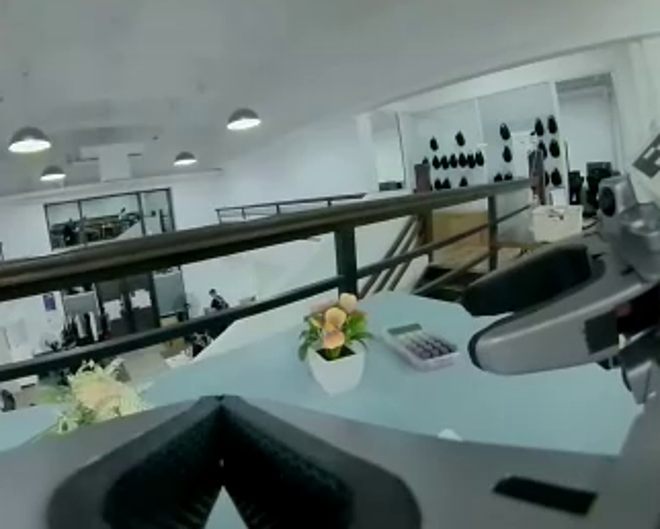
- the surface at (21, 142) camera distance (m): 2.02
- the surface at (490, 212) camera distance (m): 1.95
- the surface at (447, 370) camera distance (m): 0.54
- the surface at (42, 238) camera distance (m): 4.18
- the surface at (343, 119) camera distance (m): 4.53
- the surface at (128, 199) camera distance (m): 5.32
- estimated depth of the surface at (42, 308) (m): 4.37
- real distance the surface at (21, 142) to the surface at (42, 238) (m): 3.25
